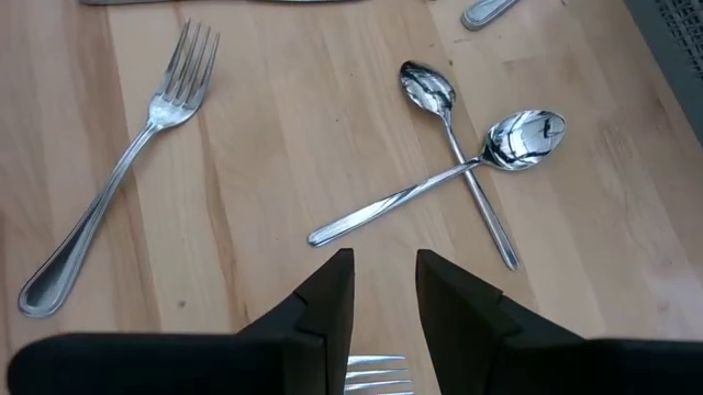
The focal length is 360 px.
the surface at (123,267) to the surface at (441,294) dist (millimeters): 197
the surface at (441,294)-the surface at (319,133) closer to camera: surface at (441,294)
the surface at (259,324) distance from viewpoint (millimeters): 61
